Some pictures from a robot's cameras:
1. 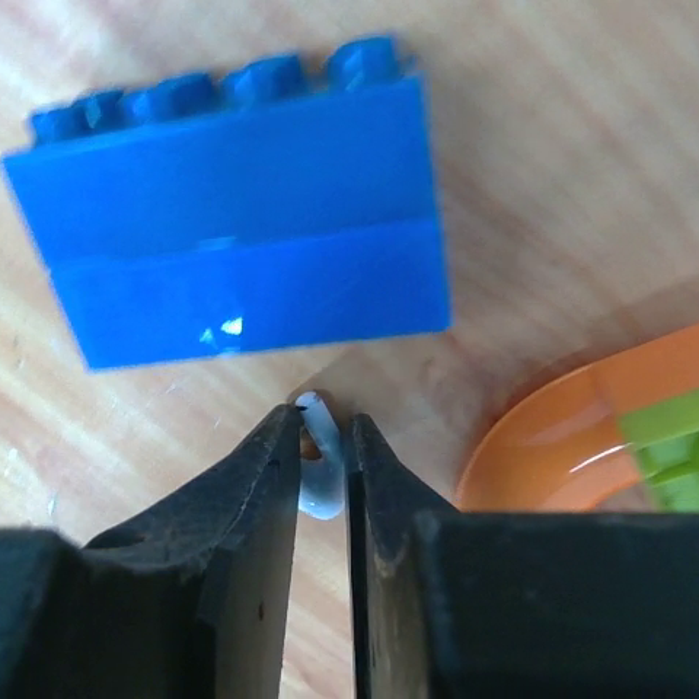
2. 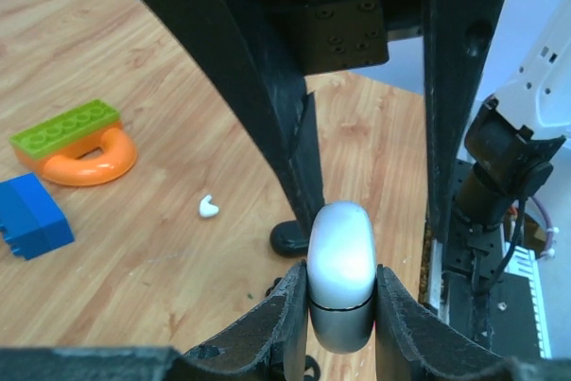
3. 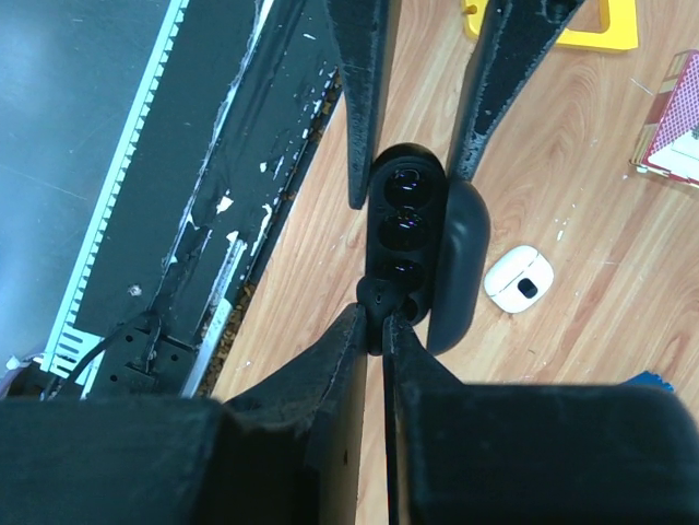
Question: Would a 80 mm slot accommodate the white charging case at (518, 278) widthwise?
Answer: yes

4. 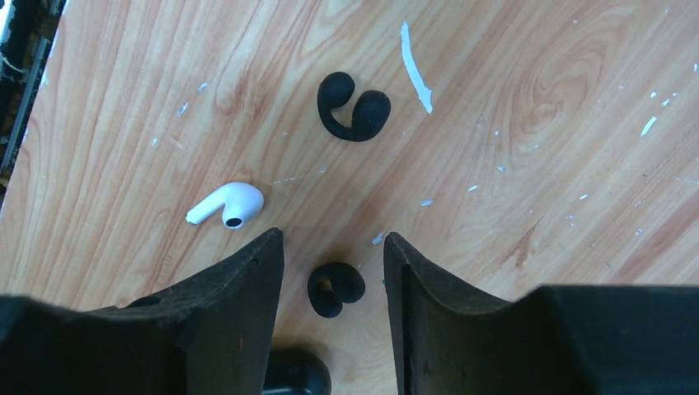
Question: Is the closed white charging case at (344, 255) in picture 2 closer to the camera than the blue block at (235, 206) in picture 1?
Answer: no

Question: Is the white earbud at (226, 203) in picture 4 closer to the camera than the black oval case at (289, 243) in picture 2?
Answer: yes

